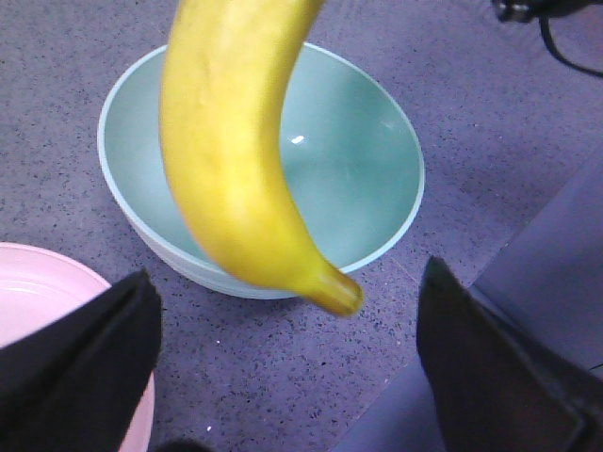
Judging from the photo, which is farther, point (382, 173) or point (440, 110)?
point (440, 110)

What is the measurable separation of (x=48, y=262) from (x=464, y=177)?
345 millimetres

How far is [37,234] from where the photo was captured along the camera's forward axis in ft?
1.02

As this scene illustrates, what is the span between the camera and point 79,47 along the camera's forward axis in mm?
420

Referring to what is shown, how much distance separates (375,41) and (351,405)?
1.293ft

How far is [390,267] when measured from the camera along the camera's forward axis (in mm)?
358

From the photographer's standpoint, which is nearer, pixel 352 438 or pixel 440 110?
pixel 352 438

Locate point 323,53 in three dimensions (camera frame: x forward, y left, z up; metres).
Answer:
(0.337, -0.016, 0.110)

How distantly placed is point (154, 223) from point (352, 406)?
0.17 meters

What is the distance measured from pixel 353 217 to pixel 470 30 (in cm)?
38.8

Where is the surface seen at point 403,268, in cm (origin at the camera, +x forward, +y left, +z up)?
(36.1, -7.9, -5.0)

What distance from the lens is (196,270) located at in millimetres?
232

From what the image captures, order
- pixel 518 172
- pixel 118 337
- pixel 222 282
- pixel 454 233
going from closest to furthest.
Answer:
pixel 118 337 < pixel 222 282 < pixel 454 233 < pixel 518 172

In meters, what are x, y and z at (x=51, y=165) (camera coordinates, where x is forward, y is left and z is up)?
(0.345, 0.186, 0.030)

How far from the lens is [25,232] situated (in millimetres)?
311

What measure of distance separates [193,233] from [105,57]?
1.086 ft

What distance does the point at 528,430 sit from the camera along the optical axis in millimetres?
75

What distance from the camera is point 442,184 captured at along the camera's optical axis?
422 millimetres

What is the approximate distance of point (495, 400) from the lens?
3.29 inches

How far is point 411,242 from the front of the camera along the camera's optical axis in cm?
37.7

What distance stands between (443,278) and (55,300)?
254 mm

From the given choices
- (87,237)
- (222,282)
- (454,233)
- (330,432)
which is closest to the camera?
(222,282)

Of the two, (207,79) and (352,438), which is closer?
(207,79)
